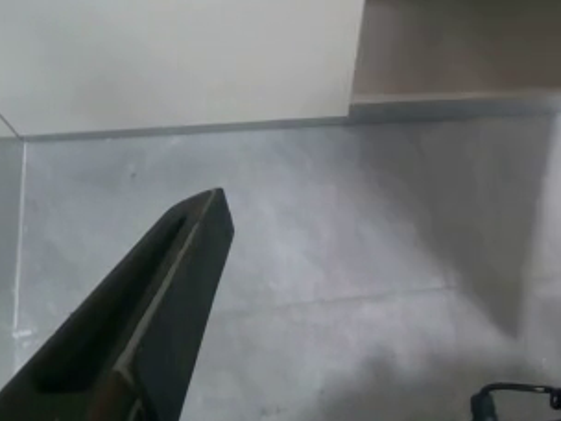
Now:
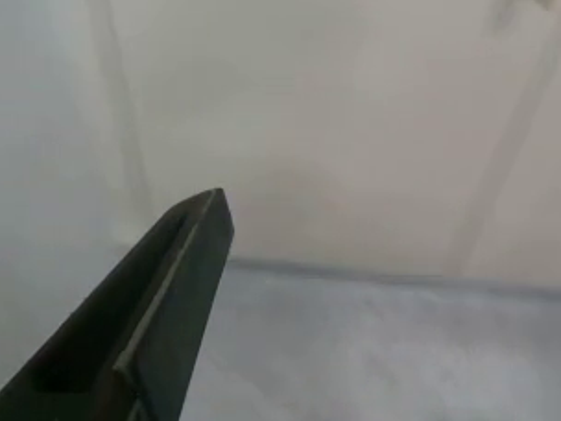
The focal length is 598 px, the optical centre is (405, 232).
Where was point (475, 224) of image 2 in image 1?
[350, 62]
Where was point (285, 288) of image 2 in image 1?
[177, 153]
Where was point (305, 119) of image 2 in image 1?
out of view
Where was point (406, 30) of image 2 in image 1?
out of view
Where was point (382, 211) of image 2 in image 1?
[241, 64]
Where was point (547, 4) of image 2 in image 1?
out of view
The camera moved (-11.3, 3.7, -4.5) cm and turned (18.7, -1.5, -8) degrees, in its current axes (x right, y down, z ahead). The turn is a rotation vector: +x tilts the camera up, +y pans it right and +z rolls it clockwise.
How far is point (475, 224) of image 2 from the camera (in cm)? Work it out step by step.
In image 1: (350, 62)
Lens distortion: small
With the camera's turn undone = (350, 62) rotated by (-18.7, 1.5, 8) degrees = (377, 256)
Parallax in x = 377 - 475 = -98 px
Pixels from centre = 377 - 405 = -28 px
Depth = (focal length * move right - pixels from centre * move ahead) / parallax = (598 * (-11.3) - (-28) * (-4.5)) / (-98) = (-6757.4 - 126) / (-98) = -6883.4 / (-98) = 70.2 cm
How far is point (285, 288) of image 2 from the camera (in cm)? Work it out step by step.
In image 1: (177, 153)
Lens distortion: small
With the camera's turn undone = (177, 153) rotated by (-18.7, 1.5, 8) degrees = (194, 319)
Parallax in x = 194 - 285 = -91 px
Pixels from centre = 194 - 405 = -211 px
Depth = (focal length * move right - pixels from centre * move ahead) / parallax = (598 * (-11.3) - (-211) * (-4.5)) / (-91) = (-6757.4 - 949.5) / (-91) = -7706.9 / (-91) = 84.7 cm
